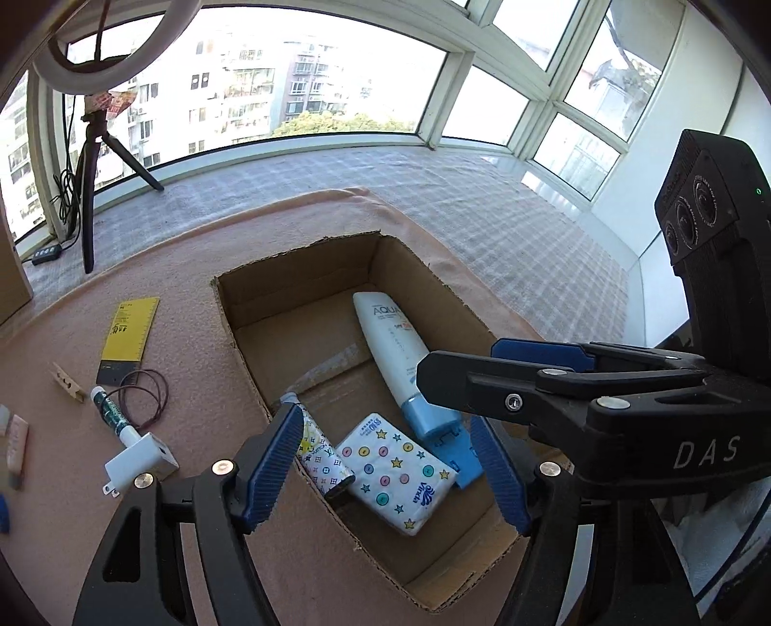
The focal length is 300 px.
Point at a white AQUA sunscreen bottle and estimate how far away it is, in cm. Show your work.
Position in the image: (397, 348)
Edge pixels: (381, 372), (427, 349)
Size in pixels = √((427 − 381)² + (372 − 349)²) = 51 px
True size ≈ 4.1 cm
Depth = focal length × true size / size in pixels = 300 × 4.1 / 51 = 24.1 cm
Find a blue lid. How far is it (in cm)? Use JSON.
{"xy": [429, 420], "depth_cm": 20.5}
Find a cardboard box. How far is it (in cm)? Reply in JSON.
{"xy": [287, 307], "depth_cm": 25.8}
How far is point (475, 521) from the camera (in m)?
0.190
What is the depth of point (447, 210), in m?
0.499
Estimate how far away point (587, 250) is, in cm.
66.0
